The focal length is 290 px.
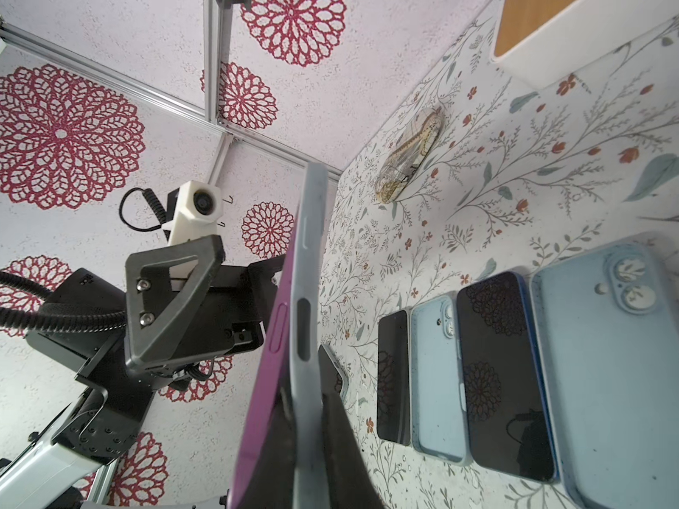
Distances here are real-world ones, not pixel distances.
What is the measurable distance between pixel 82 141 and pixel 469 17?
0.91 meters

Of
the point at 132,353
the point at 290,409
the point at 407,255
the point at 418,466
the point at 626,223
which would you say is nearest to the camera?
the point at 290,409

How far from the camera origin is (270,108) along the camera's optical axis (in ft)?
2.44

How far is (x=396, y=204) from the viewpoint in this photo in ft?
1.70

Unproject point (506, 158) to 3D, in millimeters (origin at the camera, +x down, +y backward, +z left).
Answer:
(-97, -323, -178)

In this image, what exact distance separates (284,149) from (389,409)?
2.435ft

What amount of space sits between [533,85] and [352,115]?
484 mm

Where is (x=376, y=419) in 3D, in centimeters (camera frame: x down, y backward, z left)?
(20.4, -38.7, -4.7)

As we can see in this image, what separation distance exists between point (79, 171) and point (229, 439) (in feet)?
2.41

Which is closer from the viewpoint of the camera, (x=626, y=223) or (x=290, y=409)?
(x=290, y=409)

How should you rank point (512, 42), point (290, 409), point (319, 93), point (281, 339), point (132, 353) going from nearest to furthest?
point (290, 409), point (281, 339), point (132, 353), point (512, 42), point (319, 93)

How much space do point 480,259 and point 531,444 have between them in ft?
0.51

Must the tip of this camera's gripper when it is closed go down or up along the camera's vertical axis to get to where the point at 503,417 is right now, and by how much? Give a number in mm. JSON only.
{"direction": "down", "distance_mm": 74}

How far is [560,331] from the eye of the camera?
0.757ft

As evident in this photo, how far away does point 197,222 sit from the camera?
9.38 inches

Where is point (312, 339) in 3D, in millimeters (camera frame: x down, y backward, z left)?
(27, -98, 10)

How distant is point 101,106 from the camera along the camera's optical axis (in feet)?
2.31

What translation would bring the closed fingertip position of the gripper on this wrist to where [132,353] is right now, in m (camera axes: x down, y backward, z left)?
(0.006, -0.061, 0.111)

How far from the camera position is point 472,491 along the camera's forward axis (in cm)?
25.7

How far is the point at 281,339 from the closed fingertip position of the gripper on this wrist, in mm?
23

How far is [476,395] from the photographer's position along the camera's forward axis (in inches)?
10.71

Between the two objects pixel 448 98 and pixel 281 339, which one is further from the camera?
pixel 448 98

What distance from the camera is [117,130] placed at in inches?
27.95

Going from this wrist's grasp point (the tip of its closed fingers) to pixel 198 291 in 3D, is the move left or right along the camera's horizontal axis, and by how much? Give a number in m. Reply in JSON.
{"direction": "left", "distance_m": 0.069}

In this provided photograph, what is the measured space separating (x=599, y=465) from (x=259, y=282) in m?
0.25

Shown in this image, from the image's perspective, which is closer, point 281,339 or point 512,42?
point 281,339

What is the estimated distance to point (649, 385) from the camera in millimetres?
183
